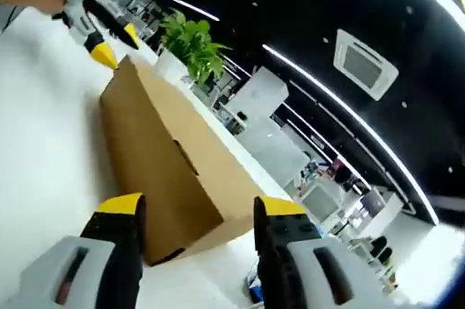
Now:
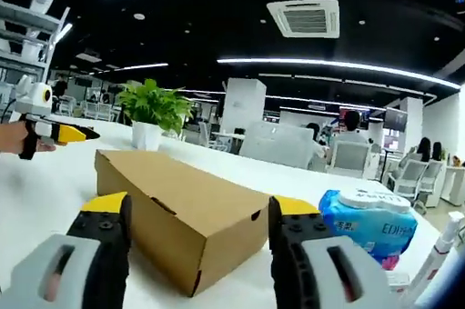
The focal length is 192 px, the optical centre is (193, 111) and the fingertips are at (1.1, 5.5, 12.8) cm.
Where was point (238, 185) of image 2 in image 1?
[243, 169]
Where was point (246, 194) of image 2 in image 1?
[248, 181]
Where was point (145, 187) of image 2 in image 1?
[168, 124]
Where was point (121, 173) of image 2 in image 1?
[146, 93]
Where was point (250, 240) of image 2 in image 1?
[234, 233]
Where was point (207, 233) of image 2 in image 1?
[224, 215]
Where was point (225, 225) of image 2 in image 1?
[239, 214]
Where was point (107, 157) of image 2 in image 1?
[137, 69]
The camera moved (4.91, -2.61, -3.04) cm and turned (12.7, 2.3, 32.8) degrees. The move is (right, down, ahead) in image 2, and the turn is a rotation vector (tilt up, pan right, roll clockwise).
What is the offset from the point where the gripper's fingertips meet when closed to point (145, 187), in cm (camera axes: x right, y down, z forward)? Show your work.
Same point in image 1: (168, 124)
Lens distortion: too large to triangulate
Depth ≈ 21.3 cm
Right of the camera ≈ -5.9 cm
Down from the camera ≈ 9.1 cm
Offset = (right, down, depth) - fingertips = (-5.9, 9.1, 21.3) - (1.1, 5.5, 12.8) = (-7.0, 3.6, 8.5) cm
Between the fingers? no
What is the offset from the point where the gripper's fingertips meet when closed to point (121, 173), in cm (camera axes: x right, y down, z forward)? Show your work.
Same point in image 1: (146, 93)
Lens distortion: too large to triangulate
Depth ≈ 24.5 cm
Right of the camera ≈ -10.1 cm
Down from the camera ≈ 8.6 cm
Offset = (right, down, depth) - fingertips = (-10.1, 8.6, 24.5) - (1.1, 5.5, 12.8) = (-11.2, 3.1, 11.7) cm
Between the fingers? no
